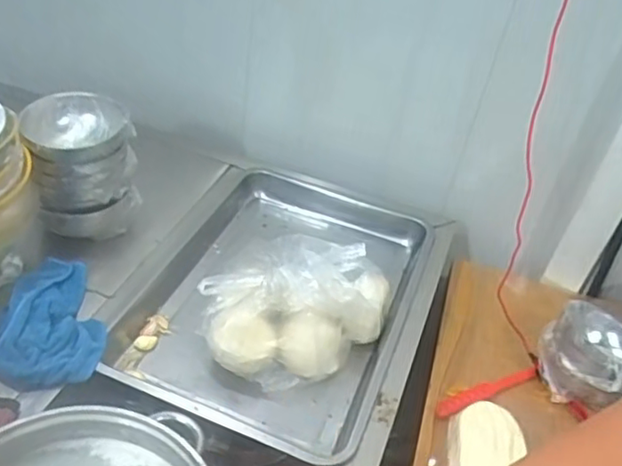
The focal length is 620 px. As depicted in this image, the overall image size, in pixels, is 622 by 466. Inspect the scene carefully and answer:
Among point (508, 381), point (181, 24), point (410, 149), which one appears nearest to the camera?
point (508, 381)

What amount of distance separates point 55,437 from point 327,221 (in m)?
0.603

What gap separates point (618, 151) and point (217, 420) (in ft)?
2.278

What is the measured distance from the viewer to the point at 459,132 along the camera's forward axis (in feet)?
4.019

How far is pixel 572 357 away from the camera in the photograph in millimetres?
838

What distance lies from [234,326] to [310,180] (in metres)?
0.437

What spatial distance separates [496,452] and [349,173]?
71.2 centimetres

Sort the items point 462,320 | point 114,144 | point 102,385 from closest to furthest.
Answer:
point 102,385, point 114,144, point 462,320

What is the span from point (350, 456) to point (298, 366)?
14.8 cm

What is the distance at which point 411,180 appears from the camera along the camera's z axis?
52.44 inches

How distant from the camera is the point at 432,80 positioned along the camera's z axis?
1090 mm

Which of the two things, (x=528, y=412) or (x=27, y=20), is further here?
(x=27, y=20)

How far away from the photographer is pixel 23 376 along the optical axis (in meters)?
0.693

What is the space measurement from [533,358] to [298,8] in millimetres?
650

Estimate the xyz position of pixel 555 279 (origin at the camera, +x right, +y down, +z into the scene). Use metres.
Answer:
(0.422, 0.081, 1.091)

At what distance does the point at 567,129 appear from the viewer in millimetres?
983

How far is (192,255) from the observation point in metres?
0.971

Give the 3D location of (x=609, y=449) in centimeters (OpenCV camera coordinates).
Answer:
(17.5, 12.7, 37.3)

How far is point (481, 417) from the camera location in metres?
0.785

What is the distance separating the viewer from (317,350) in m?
0.786

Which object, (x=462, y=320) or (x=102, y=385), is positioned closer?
(x=102, y=385)

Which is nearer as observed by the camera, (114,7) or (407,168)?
(114,7)

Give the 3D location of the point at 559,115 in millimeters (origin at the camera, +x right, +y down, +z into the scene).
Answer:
(375, -179, 954)
